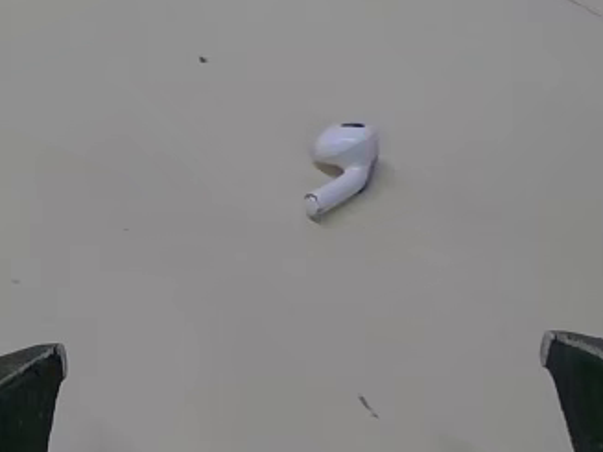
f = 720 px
[request] Estimate the distance from the camera to pixel (212, 71). I need it in inches. Format: JSON
[reply] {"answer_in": 8.5}
[request] Estimate the distance from the camera to pixel (382, 141). I need it in inches. Format: JSON
[reply] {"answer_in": 8.2}
[request] Estimate the distance from the camera to pixel (11, 410). I need it in inches. Format: JSON
[reply] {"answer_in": 3.1}
[request] Estimate the distance from the camera to pixel (334, 410). I need it in inches. Format: JSON
[reply] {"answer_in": 5.8}
[request] Estimate the distance from the camera to pixel (13, 364). I need it in inches. Format: JSON
[reply] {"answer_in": 3.5}
[request] Estimate the distance from the camera to pixel (61, 375). I need it in inches. Format: JSON
[reply] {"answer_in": 4.0}
[request] Estimate how far from the lens pixel (360, 192) is. I need it in inches. Format: JSON
[reply] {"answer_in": 7.7}
[request] How much is the distance from pixel (360, 192) to pixel (13, 364) (inches)? Format: JSON
[reply] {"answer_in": 4.9}
